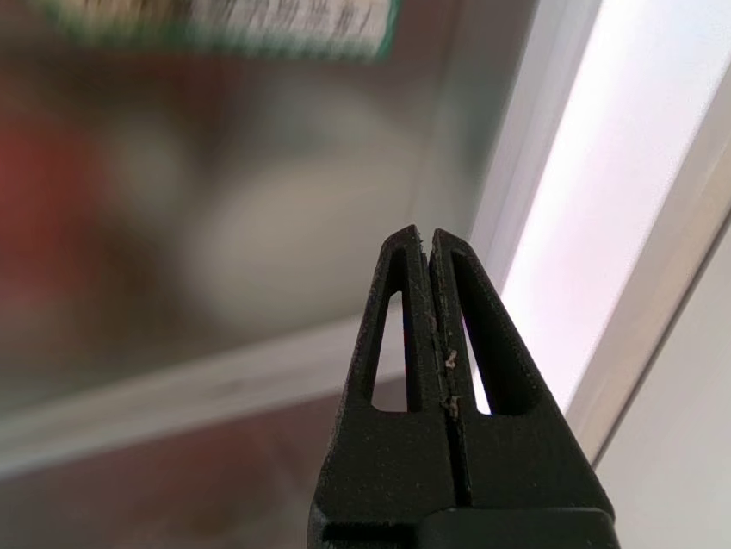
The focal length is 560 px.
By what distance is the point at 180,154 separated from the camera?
0.38 m

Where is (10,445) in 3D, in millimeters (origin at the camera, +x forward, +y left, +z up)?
(443, 280, -134)

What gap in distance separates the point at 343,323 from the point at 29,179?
0.29 m

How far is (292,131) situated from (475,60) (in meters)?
0.17

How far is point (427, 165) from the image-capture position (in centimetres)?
49.0

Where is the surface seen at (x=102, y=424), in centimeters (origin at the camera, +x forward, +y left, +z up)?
(47.2, 22.2, -12.6)

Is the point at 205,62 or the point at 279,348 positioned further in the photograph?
the point at 279,348

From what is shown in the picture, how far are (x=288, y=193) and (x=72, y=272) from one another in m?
0.17

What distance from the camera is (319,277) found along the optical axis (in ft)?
1.64

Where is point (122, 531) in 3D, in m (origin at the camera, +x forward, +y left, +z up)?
(0.554, 0.239, -0.253)

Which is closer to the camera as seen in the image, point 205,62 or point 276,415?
point 205,62

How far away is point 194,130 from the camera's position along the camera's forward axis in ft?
1.24

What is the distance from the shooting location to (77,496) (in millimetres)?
503

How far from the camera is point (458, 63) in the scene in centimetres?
44.8

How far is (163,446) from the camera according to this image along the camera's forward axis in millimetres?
518

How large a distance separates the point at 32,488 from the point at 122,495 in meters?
0.08

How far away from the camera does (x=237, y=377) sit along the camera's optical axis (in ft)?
1.68

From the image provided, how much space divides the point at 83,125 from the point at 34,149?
1.26 inches

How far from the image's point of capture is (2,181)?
0.34 meters

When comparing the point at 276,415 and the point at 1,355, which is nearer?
the point at 1,355

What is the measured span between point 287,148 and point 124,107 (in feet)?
0.38
